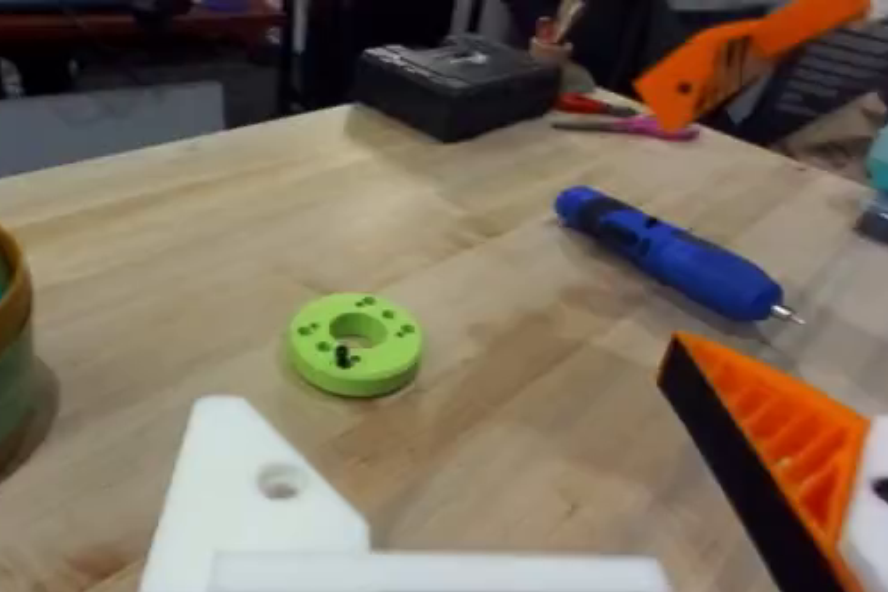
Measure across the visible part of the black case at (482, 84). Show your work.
True size ≈ 25.7 cm
Endpoints: (362, 102), (559, 73)
Apparent size = sqrt((559 - 362)^2 + (102 - 73)^2) = 199 px
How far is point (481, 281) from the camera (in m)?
0.523
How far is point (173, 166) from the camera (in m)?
0.624
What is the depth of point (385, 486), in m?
0.353
